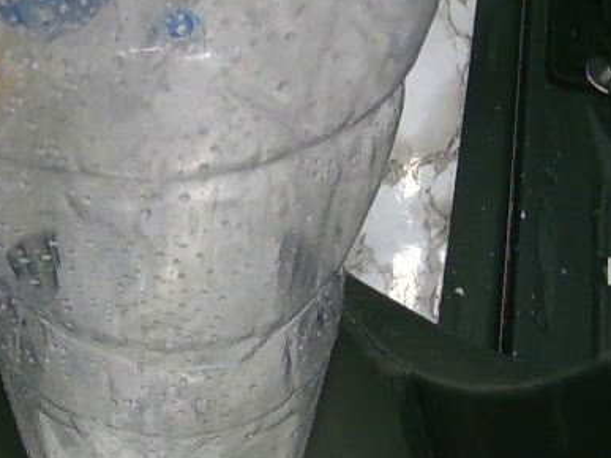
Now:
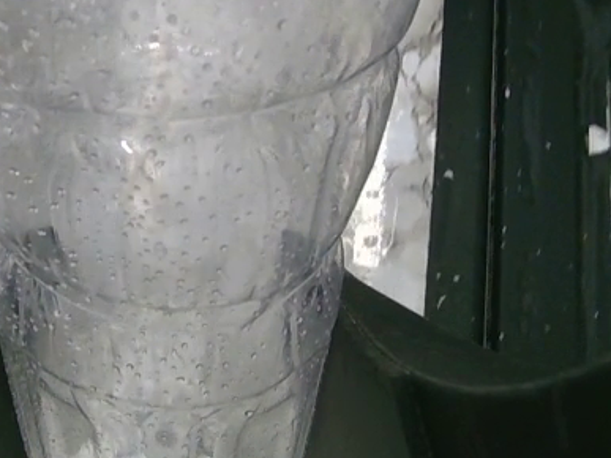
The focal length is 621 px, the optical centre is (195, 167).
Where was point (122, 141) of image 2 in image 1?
moved
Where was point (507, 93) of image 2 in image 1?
[523, 216]
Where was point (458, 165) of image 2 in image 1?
[470, 283]
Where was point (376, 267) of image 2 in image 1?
hidden
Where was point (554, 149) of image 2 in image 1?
[570, 276]
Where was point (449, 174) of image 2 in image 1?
[459, 291]
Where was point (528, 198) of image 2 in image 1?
[541, 323]
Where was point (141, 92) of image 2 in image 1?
moved
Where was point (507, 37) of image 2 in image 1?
[525, 161]
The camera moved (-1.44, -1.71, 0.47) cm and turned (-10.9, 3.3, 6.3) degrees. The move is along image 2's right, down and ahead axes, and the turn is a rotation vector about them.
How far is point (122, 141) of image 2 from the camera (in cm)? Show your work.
Match in image 1: it moved, so can't triangulate
Estimated depth ≈ 6.4 cm
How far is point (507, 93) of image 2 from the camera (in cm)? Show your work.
Match in image 1: (523, 216)
Lens distortion: small
Without the rotation = (523, 216) rotated by (10.9, -3.3, -6.3) degrees = (478, 64)
Parallax in x = 478 - 507 = -29 px
Pixels from centre = 478 - 195 = 283 px
Depth = (focal length · move right - pixels from centre · move ahead) / parallax = (621 · (-1.44) - 283 · 0.47) / (-29) = (-894.24 - 133.01) / (-29) = -1027.25 / (-29) = 35.4 cm
